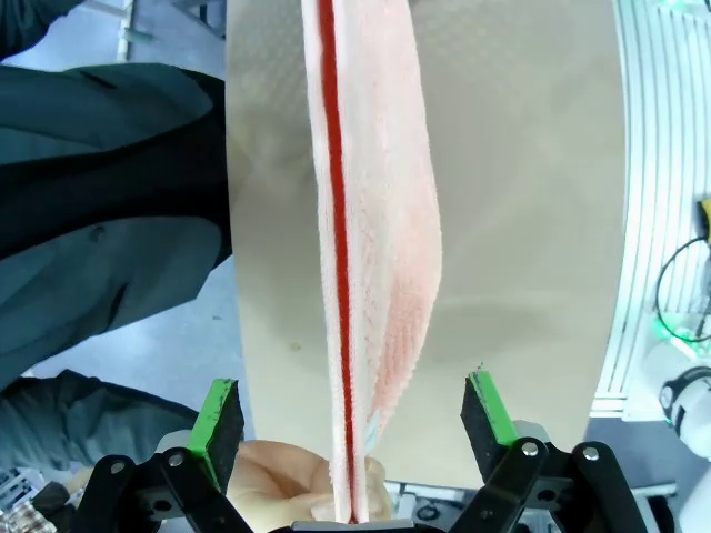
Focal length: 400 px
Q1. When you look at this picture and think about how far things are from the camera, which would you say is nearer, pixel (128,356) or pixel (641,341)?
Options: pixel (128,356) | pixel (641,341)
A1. pixel (641,341)

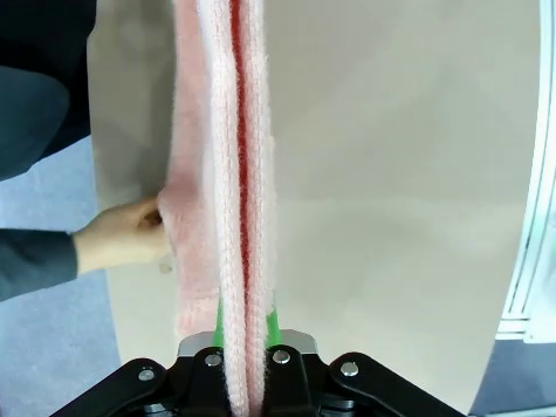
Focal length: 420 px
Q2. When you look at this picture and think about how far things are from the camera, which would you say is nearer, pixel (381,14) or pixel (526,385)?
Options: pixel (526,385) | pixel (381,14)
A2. pixel (381,14)

